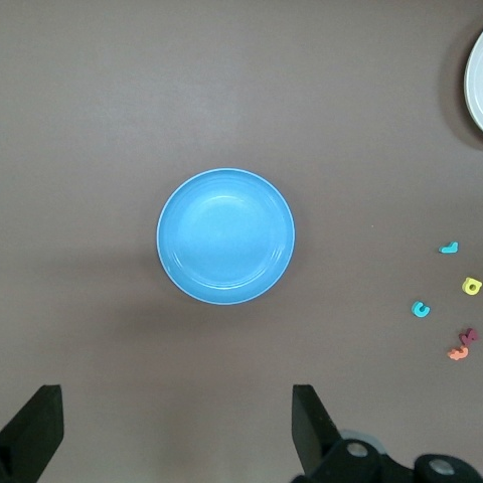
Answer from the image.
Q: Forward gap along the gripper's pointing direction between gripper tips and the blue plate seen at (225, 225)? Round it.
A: The forward offset of the blue plate seen at (225, 225) from the gripper's fingertips along the approach axis is 41cm.
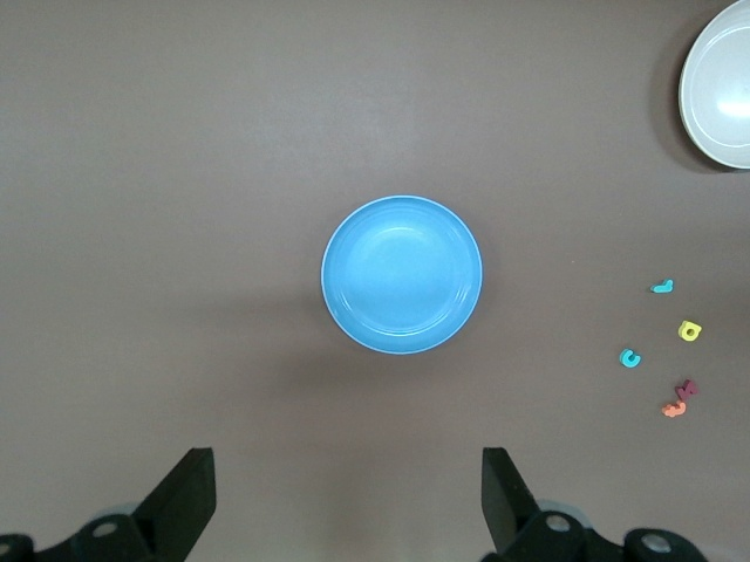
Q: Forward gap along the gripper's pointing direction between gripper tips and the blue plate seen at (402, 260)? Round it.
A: The forward offset of the blue plate seen at (402, 260) from the gripper's fingertips along the approach axis is 41cm.
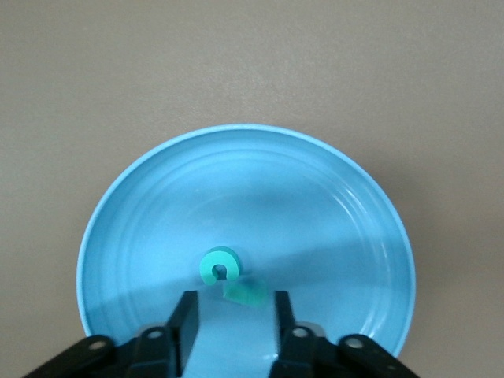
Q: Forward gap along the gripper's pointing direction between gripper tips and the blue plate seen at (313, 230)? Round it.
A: The forward offset of the blue plate seen at (313, 230) from the gripper's fingertips along the approach axis is 3cm.
